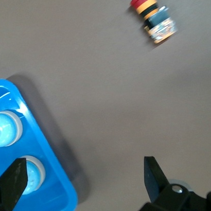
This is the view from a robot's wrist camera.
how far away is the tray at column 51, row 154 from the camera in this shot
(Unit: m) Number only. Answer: 0.331
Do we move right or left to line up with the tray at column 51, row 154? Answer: left
